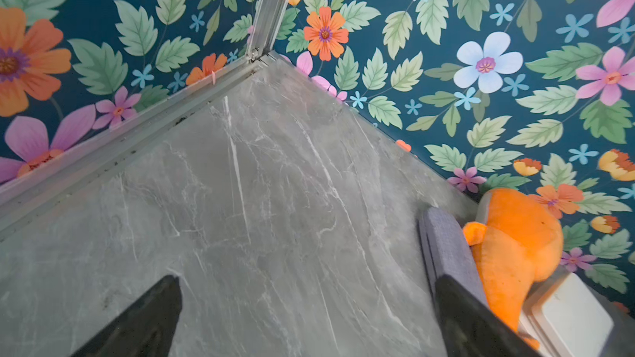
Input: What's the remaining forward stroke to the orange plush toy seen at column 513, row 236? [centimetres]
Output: Around 19.6 cm.
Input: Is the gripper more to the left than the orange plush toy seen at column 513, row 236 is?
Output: Yes.
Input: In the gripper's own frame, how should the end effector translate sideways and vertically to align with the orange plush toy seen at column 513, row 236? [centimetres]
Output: 27.5 cm right, 18.1 cm down.
